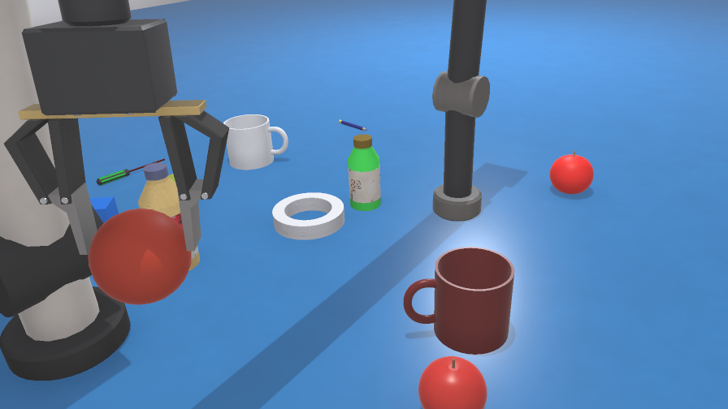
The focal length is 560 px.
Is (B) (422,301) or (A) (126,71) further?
(B) (422,301)

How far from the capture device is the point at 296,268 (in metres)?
0.78

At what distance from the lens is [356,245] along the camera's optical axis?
83.0 centimetres

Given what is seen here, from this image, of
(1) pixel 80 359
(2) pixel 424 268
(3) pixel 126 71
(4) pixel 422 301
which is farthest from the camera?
(2) pixel 424 268

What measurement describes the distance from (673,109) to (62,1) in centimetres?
132.8

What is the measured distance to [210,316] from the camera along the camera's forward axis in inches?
27.44

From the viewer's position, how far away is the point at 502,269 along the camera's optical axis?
63.7cm

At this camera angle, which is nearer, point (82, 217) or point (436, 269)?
point (82, 217)

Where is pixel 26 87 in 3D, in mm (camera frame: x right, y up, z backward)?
(-291, 101, -481)

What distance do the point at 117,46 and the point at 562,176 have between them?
2.454 ft

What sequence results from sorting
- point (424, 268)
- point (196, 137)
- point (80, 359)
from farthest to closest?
1. point (196, 137)
2. point (424, 268)
3. point (80, 359)

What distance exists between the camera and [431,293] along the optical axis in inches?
28.31

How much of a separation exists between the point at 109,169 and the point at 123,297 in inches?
31.92

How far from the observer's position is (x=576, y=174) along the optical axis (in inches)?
35.71

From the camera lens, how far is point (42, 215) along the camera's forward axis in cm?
54.7

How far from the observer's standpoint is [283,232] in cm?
85.8

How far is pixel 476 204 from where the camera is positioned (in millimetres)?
874

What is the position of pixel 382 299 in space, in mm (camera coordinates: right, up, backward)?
(23, -121, -713)

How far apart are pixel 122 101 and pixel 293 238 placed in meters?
0.51

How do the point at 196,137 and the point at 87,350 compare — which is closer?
the point at 87,350

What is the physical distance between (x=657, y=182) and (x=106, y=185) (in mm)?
1004

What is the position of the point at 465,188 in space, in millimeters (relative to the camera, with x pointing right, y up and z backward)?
(159, 25, -871)

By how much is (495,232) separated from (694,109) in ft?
2.54
